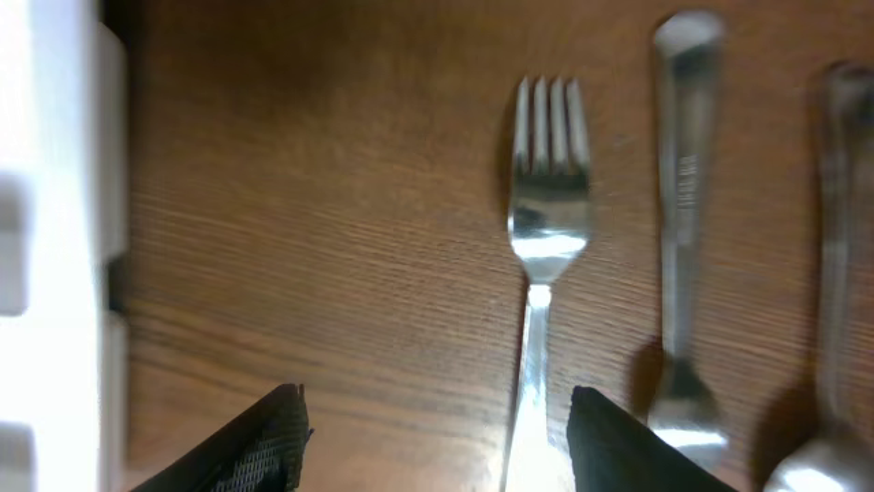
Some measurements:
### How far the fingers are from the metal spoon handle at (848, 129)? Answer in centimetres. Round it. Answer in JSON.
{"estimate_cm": 17}

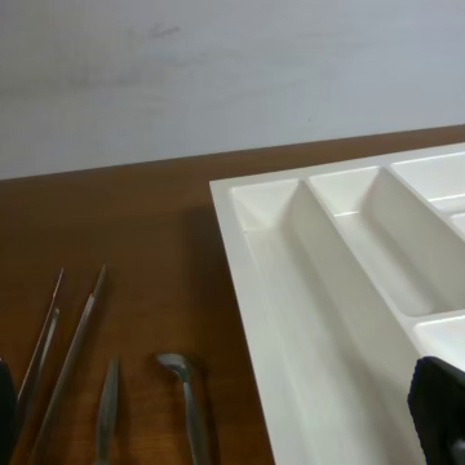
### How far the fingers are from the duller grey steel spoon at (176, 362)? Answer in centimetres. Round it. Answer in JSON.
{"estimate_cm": 21}

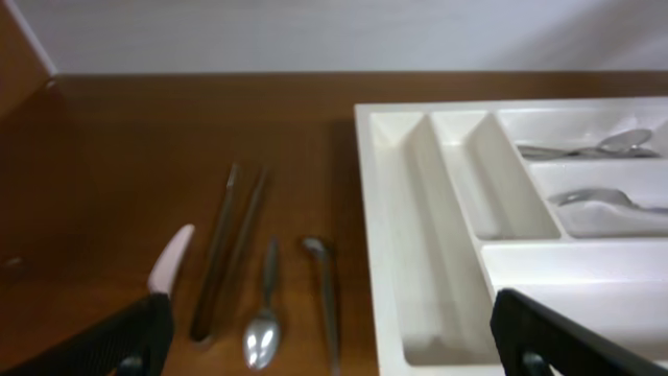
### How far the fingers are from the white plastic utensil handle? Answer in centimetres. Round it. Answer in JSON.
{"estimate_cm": 30}

